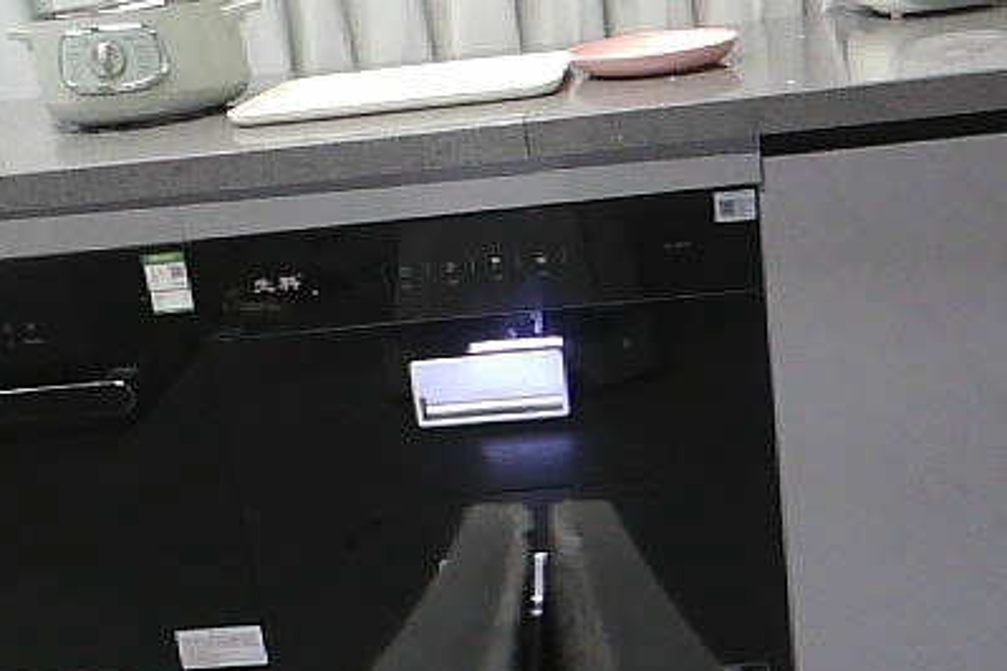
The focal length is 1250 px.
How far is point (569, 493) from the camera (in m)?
1.360
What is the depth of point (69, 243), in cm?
130.1
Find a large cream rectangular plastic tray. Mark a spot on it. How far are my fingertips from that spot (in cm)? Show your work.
Where the fingertips would meet: pixel (542, 596), depth ≈ 12.0 cm
Large cream rectangular plastic tray: pixel (468, 81), depth ≈ 149.2 cm
Ahead = object depth - fingertip depth = 149.2 - 12.0 = 137.2 cm
Right of the fingertips ≈ -8.7 cm
Down from the fingertips ≈ -27.3 cm
Straight-line distance = √(ahead² + right² + down²) = √(137.2² + (-8.7)² + (-27.3)²) = 140.2 cm
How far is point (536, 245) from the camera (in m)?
1.275
